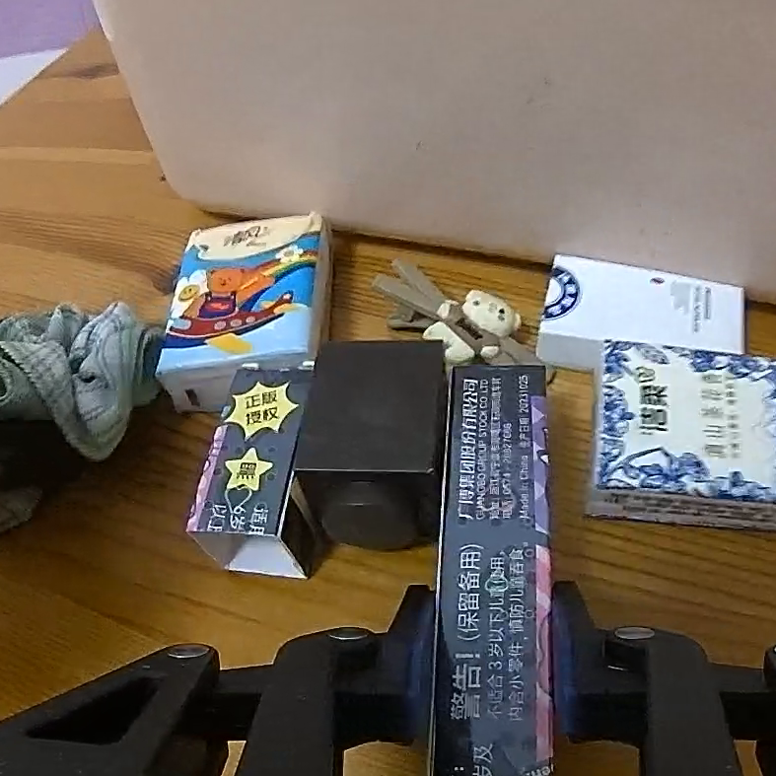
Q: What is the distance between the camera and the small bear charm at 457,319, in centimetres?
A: 21.8cm from the camera.
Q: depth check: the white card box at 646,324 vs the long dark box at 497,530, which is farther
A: Looks like the white card box.
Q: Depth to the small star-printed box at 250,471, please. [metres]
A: 0.169m from the camera.
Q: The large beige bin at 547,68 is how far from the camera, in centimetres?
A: Roughly 16.7cm.
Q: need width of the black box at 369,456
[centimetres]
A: The black box at 369,456: about 3.4cm.
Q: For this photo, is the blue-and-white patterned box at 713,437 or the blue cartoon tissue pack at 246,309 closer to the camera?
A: The blue-and-white patterned box is nearer the lens.
